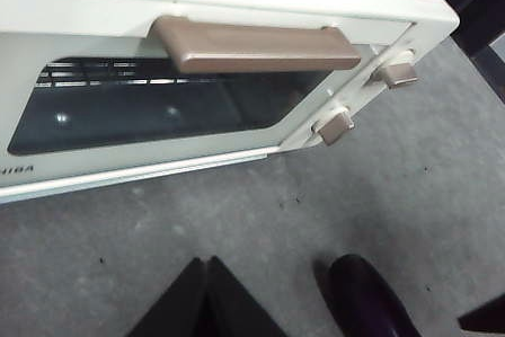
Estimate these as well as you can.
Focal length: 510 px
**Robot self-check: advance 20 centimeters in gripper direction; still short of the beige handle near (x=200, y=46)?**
no

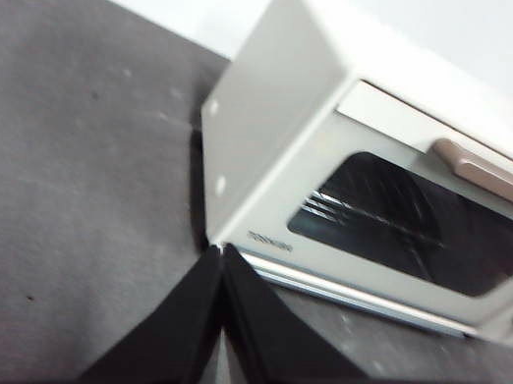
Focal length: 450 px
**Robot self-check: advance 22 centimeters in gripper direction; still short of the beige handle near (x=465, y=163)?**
no

